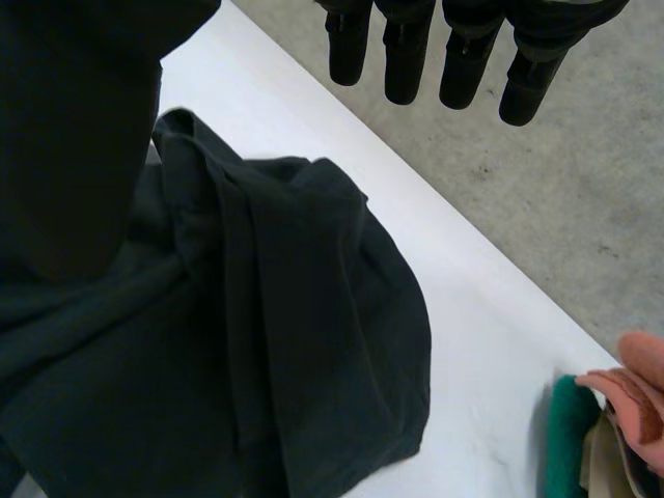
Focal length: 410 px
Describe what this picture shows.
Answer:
A dark, crumpled cloth lies on a white table beneath black gripper fingers, with green, beige and coral folded fabrics at the lower right and a grey floor beyond the table's edge.
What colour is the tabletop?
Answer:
The tabletop is white.
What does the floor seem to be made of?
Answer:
The floor seems to be made of concrete.
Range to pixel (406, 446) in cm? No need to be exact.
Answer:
Roughly 27 centimetres from the viewpoint.
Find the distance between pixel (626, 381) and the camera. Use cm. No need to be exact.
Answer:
Approximately 30 centimetres.
